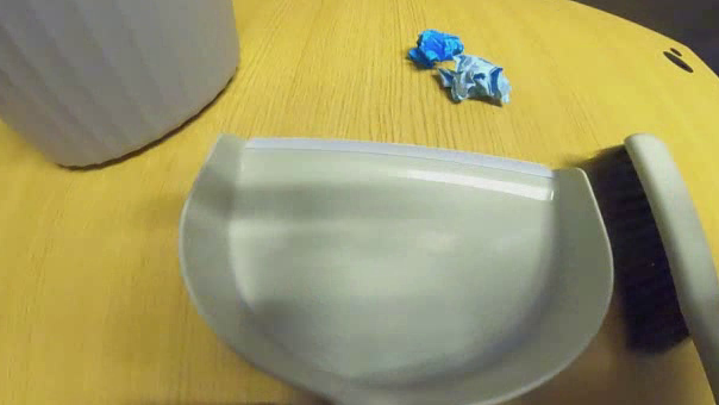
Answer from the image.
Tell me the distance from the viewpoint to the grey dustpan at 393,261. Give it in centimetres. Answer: 17.9
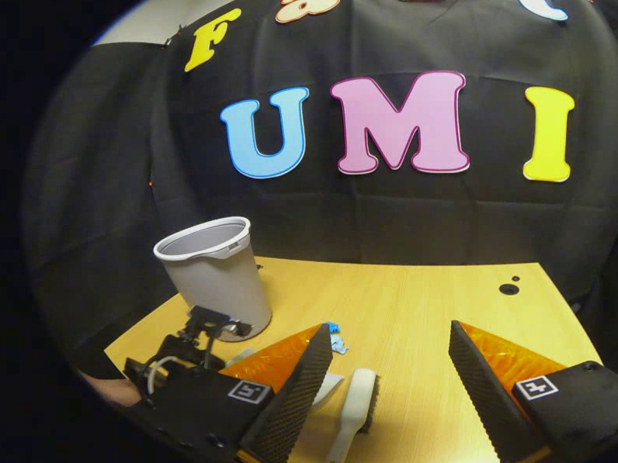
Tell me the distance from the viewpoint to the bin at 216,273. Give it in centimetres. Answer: 41.0
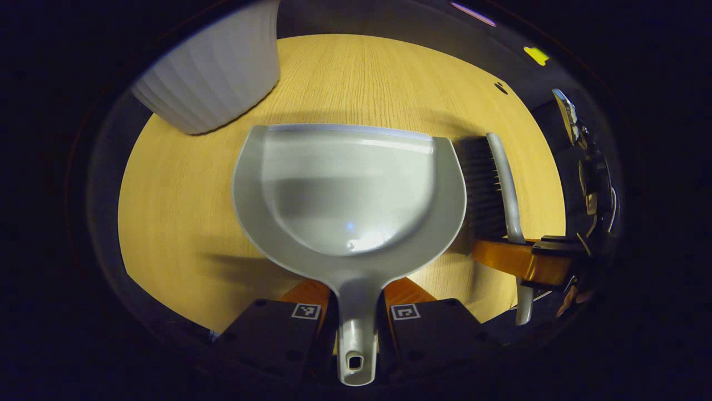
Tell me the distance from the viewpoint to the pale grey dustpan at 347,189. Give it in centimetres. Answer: 16.2
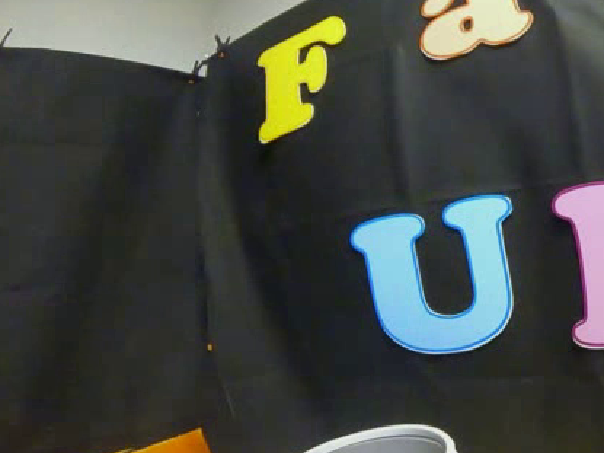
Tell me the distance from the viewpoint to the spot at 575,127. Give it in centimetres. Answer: 49.0
